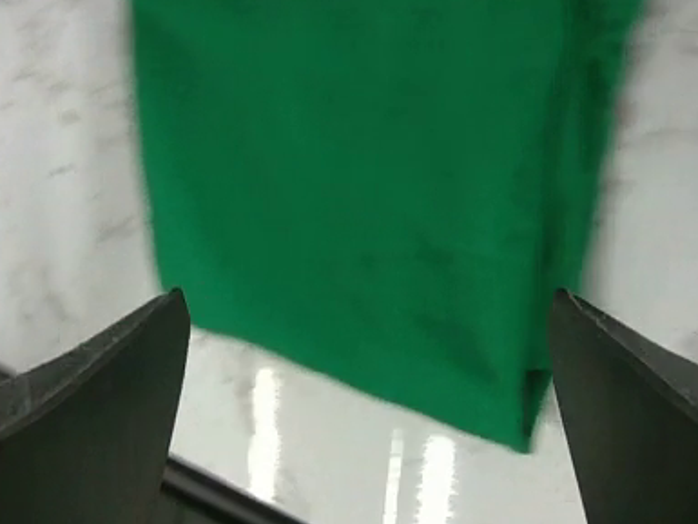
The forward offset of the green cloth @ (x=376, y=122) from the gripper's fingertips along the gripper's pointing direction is 14.4 cm.
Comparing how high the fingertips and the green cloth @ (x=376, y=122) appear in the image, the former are lower.
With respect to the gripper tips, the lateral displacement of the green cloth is 0.3 cm to the right.
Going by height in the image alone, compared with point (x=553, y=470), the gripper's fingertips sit higher.
